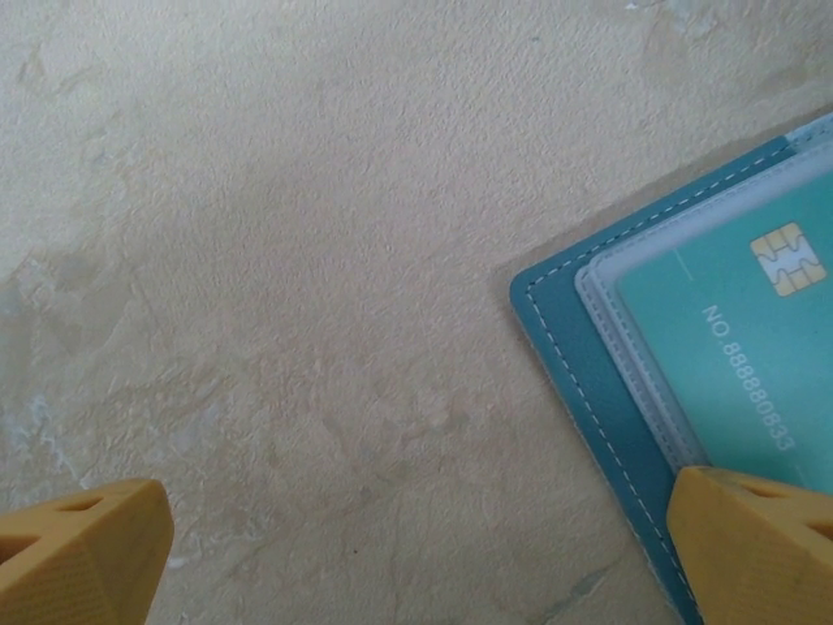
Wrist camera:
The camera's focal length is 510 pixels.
Prompt: Is the fingertip distance to the wallet seen at (678,328) shorter than 0.13 m?
[1] Yes
[2] No
Response: [1] Yes

Prompt: From the hand camera, give the teal card seen at (730,309)'s vertical offset from the gripper centerline.
[1] 0.03 m down
[2] 0.03 m up
Response: [2] 0.03 m up

Prompt: Does the teal card seen at (730,309) appear on the left or right relative to the tool tip?
[1] right
[2] left
Response: [1] right

Prompt: Tell me how far into the scene the teal card seen at (730,309) sits, measured from the camera.
[1] 0.36 m
[2] 0.18 m
[3] 0.09 m
Response: [3] 0.09 m

